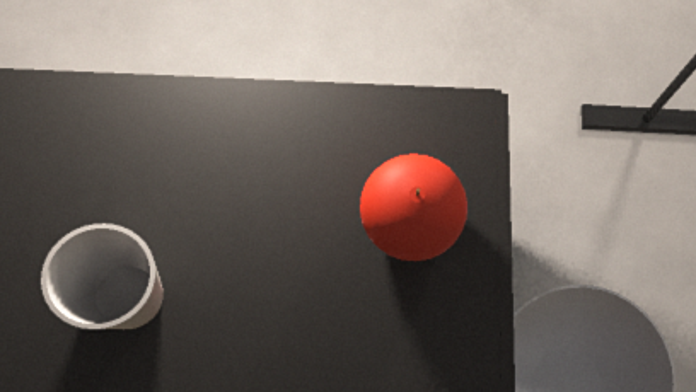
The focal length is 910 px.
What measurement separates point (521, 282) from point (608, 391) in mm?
157

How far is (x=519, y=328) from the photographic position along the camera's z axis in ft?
3.185

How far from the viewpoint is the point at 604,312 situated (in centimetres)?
97.1

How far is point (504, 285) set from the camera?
0.668m

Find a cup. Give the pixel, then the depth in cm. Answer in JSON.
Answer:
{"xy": [101, 278], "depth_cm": 66.8}

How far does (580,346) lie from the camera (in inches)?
39.32

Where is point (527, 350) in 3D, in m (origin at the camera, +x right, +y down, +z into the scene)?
(0.200, 0.173, 0.993)

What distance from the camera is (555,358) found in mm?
998

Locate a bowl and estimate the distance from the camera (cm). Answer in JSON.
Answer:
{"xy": [587, 382], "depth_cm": 99.0}

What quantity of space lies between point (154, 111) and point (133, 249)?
4.89 inches

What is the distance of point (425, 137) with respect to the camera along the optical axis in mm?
701

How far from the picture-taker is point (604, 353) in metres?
0.992

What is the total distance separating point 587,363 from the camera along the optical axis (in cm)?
99.5

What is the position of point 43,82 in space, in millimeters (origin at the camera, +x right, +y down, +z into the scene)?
(-217, -82, 715)
